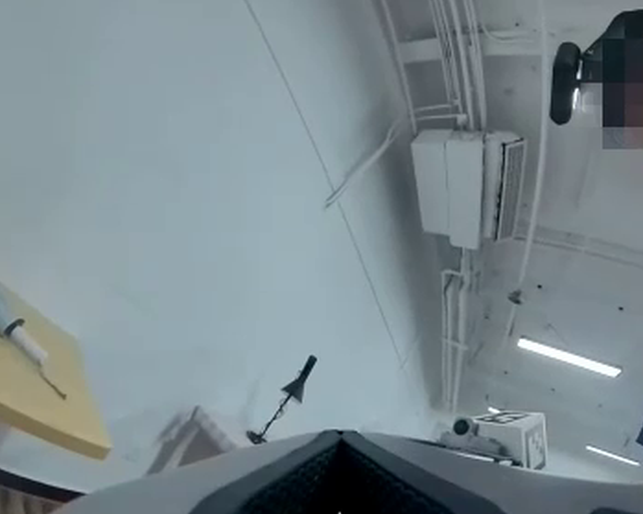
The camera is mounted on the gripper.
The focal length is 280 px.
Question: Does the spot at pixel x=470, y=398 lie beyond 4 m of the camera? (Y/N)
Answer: Y.

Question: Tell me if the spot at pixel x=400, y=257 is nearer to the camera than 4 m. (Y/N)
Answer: Y.

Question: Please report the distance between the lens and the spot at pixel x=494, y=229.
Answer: Approx. 2.01 m.

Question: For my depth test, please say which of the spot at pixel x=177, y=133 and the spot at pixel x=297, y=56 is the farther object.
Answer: The spot at pixel x=297, y=56.

